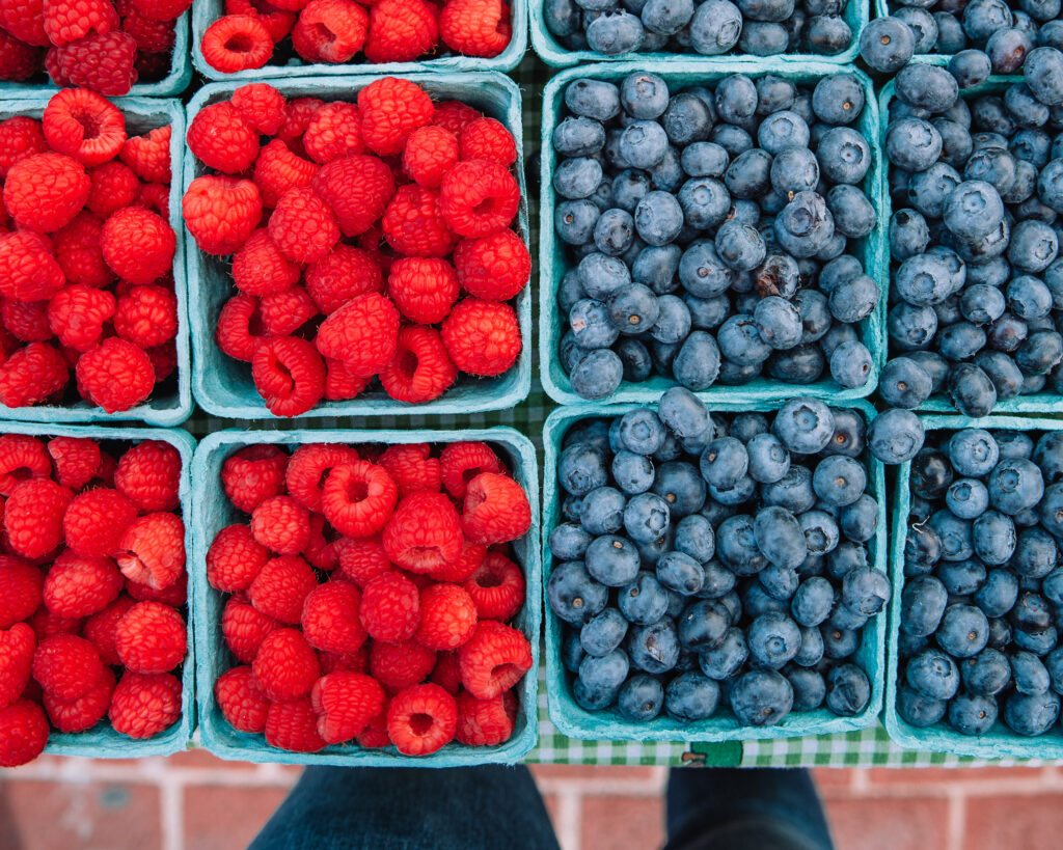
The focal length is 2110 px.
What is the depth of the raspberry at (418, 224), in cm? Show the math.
Opposite edges: (384, 236), (456, 237)
Actual size ≈ 2.2 cm
Size in pixels = sqrt((456 - 384)^2 + (237 - 236)^2) = 72 px
Depth = focal length * actual size / size in pixels = 2110 * 2.2 / 72 = 64.5 cm
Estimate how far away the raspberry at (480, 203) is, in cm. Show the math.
Opposite edges: (440, 197), (519, 197)
Actual size ≈ 2.5 cm
Size in pixels = 519 - 440 = 79 px
Depth = focal length * actual size / size in pixels = 2110 * 2.5 / 79 = 66.8 cm
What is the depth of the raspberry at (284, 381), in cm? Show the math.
Opposite edges: (288, 336), (288, 417)
Actual size ≈ 2.6 cm
Size in pixels = 417 - 336 = 81 px
Depth = focal length * actual size / size in pixels = 2110 * 2.6 / 81 = 67.7 cm
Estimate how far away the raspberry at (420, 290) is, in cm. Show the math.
Opposite edges: (388, 289), (460, 289)
Actual size ≈ 2.2 cm
Size in pixels = 460 - 388 = 72 px
Depth = focal length * actual size / size in pixels = 2110 * 2.2 / 72 = 64.5 cm
